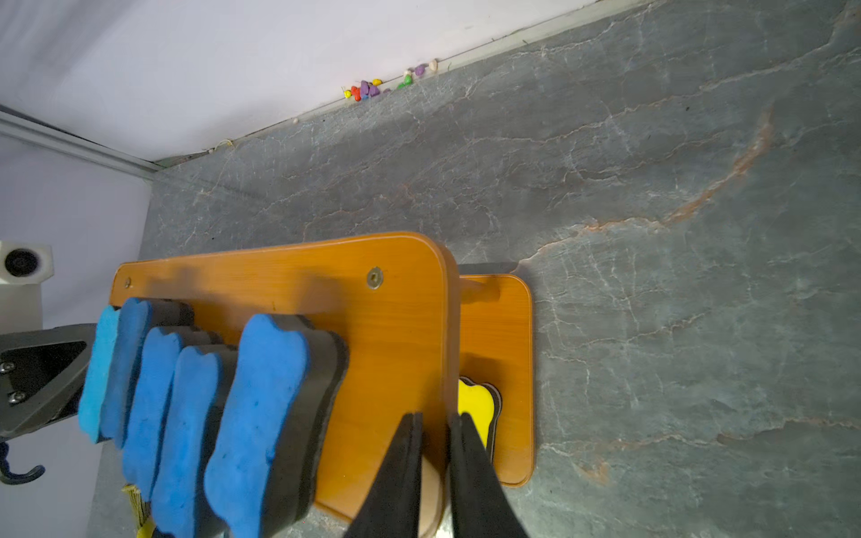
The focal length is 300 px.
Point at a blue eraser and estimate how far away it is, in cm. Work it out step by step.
Position in the image: (106, 329)
Edges: (87, 434), (108, 306)
Size in the image = sqrt((108 - 87)^2 + (434 - 306)^2) = 130 px
Real size: about 7.3 cm
Distance = focal length * real size / size in the image = 300 * 7.3 / 130 = 16.8 cm
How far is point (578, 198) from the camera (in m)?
0.223
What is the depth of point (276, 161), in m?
0.411
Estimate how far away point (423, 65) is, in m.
0.315
